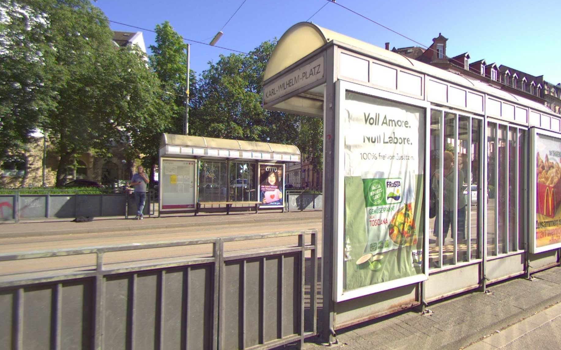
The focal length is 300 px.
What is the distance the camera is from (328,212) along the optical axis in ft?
8.61

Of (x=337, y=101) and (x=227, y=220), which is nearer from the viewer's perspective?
(x=337, y=101)

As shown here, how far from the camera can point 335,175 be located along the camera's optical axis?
8.54 ft

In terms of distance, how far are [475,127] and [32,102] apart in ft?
63.4

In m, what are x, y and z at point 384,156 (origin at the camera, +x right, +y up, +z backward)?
(1.02, 0.18, -2.94)

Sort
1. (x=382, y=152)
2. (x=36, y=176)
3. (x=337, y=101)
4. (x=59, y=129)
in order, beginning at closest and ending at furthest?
(x=337, y=101) < (x=382, y=152) < (x=59, y=129) < (x=36, y=176)

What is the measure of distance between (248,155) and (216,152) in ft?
4.04

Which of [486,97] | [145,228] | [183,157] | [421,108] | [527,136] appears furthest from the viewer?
[183,157]

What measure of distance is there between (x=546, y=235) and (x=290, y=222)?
7275 millimetres

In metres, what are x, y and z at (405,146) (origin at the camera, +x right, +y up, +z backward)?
(1.33, 0.29, -3.17)

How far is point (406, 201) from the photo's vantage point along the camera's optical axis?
10.3 feet

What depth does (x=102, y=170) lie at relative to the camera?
42262mm

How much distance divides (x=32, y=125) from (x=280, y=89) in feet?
67.8

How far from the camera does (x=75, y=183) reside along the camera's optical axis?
2021 cm

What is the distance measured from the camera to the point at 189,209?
11590 millimetres

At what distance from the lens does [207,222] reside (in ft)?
32.8

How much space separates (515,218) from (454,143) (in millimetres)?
2226

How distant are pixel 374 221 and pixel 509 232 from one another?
348 cm

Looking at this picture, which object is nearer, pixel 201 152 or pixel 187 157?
pixel 201 152

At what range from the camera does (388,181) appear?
2989 millimetres

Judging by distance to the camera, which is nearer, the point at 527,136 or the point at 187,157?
the point at 527,136

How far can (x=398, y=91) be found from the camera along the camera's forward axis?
3145 mm

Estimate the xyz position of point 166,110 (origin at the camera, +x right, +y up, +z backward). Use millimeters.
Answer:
(-7277, 3948, -19510)
